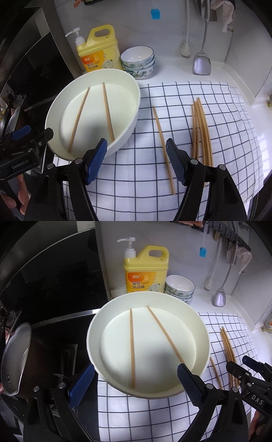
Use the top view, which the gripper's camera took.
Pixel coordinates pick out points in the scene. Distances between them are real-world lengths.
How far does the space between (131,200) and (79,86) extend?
383mm

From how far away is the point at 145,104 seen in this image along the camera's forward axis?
0.31 m

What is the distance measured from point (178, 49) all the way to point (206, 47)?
0.502 ft

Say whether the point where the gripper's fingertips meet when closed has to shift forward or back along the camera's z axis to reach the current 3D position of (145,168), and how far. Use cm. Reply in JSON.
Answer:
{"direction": "forward", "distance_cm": 8.2}

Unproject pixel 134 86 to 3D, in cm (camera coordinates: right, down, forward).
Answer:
(-0.7, -7.8, 26.8)

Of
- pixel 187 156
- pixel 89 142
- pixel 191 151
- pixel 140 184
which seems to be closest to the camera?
pixel 187 156

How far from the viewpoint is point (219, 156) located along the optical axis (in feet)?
0.63

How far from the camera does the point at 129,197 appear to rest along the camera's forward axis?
176mm

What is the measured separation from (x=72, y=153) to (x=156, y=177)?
216 mm

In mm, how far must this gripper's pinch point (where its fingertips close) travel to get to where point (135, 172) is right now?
119

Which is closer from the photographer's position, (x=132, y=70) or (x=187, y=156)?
(x=187, y=156)

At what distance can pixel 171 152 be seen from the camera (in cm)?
9.6

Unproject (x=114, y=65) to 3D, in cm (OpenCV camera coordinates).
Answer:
(-7.8, -18.0, 33.5)

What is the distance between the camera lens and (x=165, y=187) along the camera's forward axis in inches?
7.19

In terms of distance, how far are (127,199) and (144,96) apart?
29.1 centimetres

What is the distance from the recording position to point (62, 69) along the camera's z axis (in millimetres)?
307

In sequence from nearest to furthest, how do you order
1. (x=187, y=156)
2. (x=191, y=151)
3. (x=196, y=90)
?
(x=187, y=156)
(x=191, y=151)
(x=196, y=90)

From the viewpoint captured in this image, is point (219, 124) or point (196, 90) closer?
point (219, 124)

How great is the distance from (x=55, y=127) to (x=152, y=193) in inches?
12.97

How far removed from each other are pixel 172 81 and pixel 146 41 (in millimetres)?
194

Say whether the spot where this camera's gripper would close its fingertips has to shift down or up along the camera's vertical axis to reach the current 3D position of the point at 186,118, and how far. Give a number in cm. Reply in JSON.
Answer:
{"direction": "up", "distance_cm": 2.9}

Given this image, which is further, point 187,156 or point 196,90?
point 196,90

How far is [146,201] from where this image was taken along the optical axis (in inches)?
6.65

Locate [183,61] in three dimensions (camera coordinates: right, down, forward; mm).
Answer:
(213, -247, 392)

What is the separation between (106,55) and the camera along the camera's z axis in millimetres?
292

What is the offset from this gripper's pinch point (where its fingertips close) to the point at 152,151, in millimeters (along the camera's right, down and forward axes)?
(36, 45, 103)

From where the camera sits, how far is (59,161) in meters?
0.23
